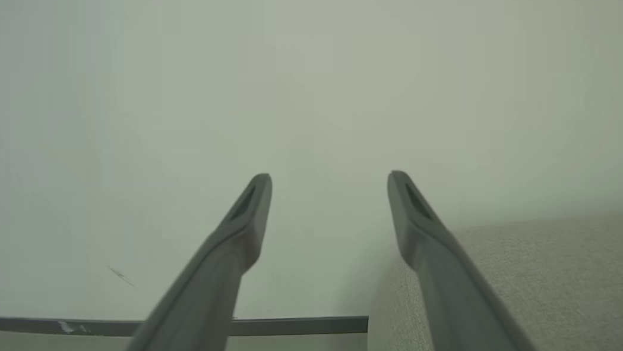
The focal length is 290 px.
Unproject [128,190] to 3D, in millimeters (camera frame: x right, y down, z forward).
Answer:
(-282, 23, 455)

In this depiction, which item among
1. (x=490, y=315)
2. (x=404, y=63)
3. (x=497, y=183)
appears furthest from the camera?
(x=497, y=183)

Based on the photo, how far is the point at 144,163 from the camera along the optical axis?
16.98 inches

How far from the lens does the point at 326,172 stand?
419mm

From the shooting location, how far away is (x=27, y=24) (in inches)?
13.68

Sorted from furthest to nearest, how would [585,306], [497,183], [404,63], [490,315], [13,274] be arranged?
1. [13,274]
2. [497,183]
3. [404,63]
4. [585,306]
5. [490,315]

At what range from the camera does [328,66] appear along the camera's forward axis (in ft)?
1.154

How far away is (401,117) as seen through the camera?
0.375 meters

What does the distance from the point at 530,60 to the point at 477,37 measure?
0.071 metres

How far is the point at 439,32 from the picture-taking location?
1.069 feet

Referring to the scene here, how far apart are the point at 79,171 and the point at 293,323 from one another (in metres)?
0.457

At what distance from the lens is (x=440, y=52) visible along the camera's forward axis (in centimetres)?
33.6

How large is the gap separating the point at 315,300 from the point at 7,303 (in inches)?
26.79

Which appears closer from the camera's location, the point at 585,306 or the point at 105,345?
the point at 585,306

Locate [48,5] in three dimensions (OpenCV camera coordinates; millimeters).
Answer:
(-314, -203, 336)

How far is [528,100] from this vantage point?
35.2cm

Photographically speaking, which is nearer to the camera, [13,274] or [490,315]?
[490,315]

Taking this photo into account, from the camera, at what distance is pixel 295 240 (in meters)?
0.483

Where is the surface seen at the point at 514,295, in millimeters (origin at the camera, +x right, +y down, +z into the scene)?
(164, 97, 234)

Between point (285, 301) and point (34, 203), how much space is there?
0.461m

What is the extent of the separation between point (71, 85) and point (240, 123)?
0.229 meters

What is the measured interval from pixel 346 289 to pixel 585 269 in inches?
14.10

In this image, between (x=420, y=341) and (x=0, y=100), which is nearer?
(x=420, y=341)
